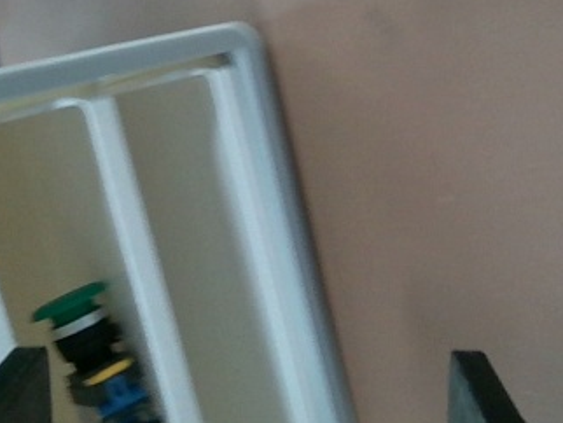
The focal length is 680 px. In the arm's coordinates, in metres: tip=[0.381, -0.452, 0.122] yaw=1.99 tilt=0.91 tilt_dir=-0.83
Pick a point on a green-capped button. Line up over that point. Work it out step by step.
Green-capped button: at (91, 348)
Where the gripper would land: (543, 222)
Error right in the picture ≈ -0.170 m
Error up in the picture ≈ -0.099 m
Picture right, in the arm's axes = (cos(yaw), sin(yaw)) = (cos(1.99), sin(1.99)) = (-0.407, 0.913)
Picture up, in the arm's axes = (-sin(yaw), cos(yaw)) = (-0.913, -0.407)
Move = error right × picture right + error up × picture up = -0.170 × (-0.407, 0.913) + (-0.099) × (-0.913, -0.407) = (0.160, -0.115) m
Goal = tip + move = (0.381, -0.452) + (0.160, -0.115) = (0.541, -0.567) m
Distance to move = √(0.160² + (-0.115)²) = 0.197 m
Lined up before moving (within 0.02 m)? 0.197 ≥ 0.02, so no
